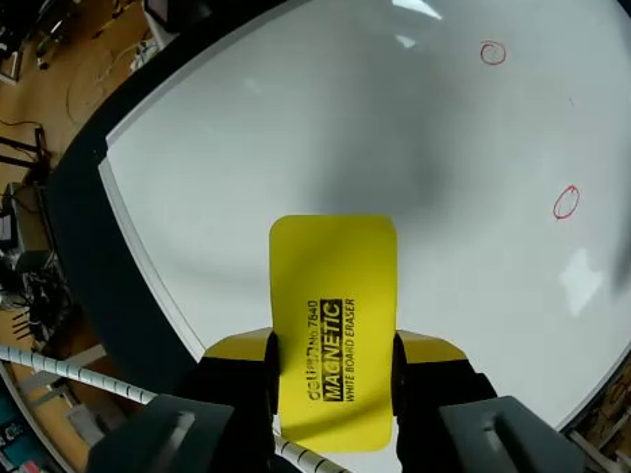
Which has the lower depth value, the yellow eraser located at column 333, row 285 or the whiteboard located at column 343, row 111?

the yellow eraser

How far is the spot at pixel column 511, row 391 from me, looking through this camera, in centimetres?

~20.1 centimetres

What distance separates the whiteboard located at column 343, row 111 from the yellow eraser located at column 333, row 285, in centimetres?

~15.9 centimetres

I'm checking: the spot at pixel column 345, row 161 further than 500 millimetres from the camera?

no

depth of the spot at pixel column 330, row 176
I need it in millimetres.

~210 millimetres

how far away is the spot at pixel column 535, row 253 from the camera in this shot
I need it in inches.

~7.7 inches

